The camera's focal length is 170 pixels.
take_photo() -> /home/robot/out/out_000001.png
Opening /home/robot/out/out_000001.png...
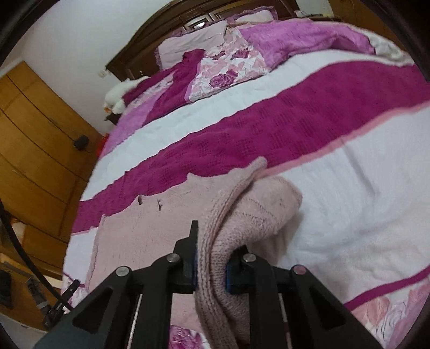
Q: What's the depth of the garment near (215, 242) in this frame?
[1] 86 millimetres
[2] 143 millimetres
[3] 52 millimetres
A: [1] 86 millimetres
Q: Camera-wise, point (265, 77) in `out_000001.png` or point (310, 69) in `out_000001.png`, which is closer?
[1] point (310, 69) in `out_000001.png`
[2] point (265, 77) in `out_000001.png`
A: [1] point (310, 69) in `out_000001.png`
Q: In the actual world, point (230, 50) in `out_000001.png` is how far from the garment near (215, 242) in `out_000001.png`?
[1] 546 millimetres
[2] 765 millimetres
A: [2] 765 millimetres
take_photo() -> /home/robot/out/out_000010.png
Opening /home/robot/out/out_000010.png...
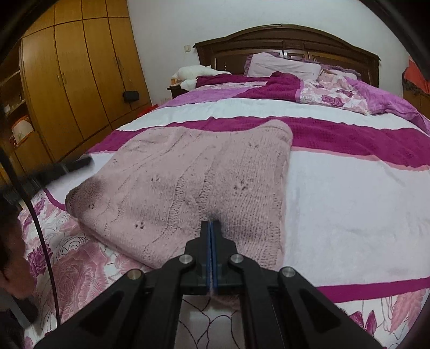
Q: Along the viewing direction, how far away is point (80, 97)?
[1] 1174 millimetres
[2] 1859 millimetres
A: [1] 1174 millimetres
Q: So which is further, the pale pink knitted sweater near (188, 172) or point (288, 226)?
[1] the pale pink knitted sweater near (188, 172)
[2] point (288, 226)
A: [1] the pale pink knitted sweater near (188, 172)
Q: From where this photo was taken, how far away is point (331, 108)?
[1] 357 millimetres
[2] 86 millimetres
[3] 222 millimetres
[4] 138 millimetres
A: [1] 357 millimetres
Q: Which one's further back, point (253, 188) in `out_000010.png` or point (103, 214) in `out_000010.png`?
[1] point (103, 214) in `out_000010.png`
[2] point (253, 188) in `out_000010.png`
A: [1] point (103, 214) in `out_000010.png`
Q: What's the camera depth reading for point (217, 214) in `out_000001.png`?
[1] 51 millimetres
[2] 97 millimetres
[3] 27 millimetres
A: [2] 97 millimetres
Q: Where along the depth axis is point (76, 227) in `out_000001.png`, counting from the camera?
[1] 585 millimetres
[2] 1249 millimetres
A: [1] 585 millimetres
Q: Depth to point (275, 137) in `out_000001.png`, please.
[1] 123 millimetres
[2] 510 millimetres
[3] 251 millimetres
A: [3] 251 millimetres
